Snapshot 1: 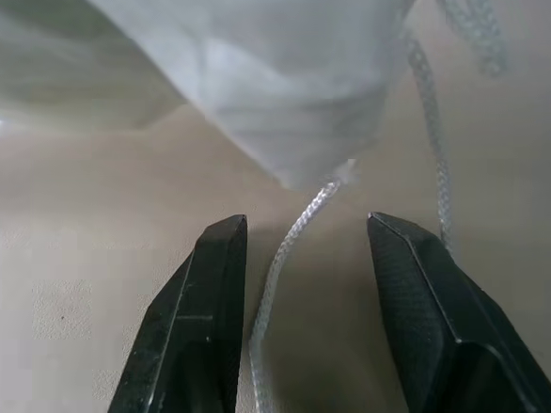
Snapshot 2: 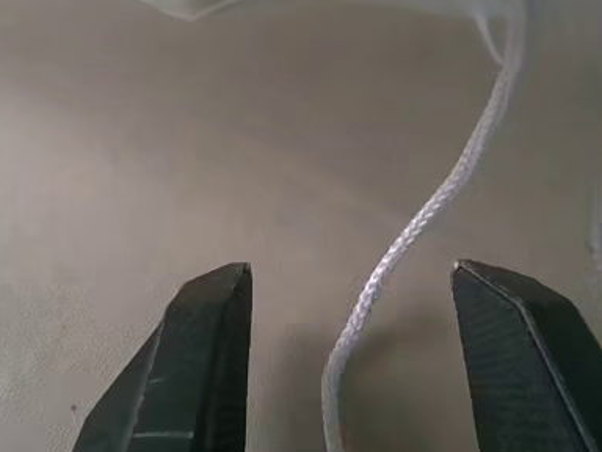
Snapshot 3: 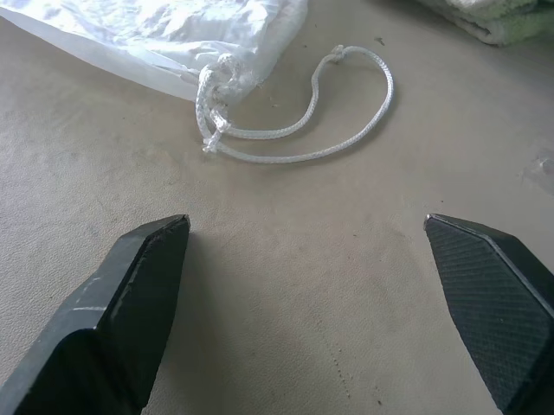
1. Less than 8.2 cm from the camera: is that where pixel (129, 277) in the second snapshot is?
No.
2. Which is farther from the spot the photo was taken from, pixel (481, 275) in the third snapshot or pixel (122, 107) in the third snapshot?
pixel (122, 107) in the third snapshot
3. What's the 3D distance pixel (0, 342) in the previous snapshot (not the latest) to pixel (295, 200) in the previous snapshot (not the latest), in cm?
6.4
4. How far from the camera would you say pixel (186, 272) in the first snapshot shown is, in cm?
7.3
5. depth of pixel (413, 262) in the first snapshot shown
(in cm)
7.4
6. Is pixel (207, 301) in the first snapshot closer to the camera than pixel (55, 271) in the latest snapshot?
Yes.
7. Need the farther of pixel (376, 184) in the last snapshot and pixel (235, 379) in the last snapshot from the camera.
pixel (376, 184) in the last snapshot
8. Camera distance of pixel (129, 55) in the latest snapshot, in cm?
11.5
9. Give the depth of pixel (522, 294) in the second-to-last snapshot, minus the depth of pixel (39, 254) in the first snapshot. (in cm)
-2.7
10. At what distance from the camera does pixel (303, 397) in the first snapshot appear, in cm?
8.5
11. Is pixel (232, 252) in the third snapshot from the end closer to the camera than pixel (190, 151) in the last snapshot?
Yes.
